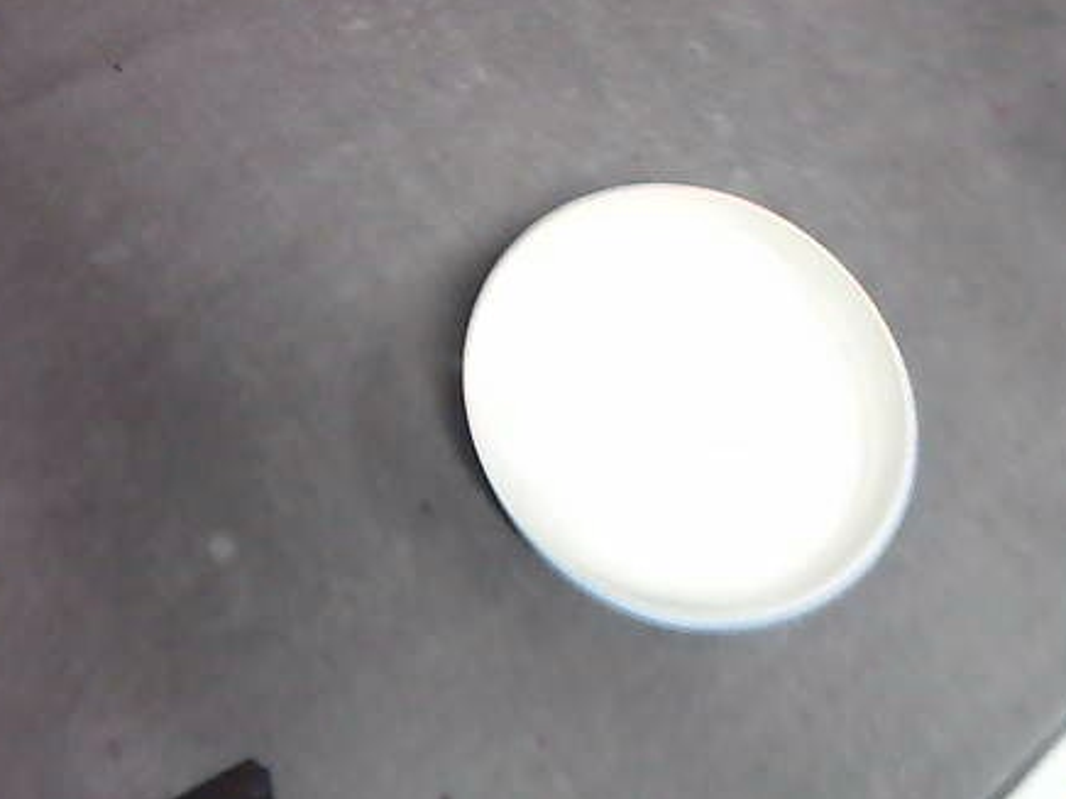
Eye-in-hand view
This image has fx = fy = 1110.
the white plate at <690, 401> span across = 0.21 m.
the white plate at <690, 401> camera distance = 0.51 m.
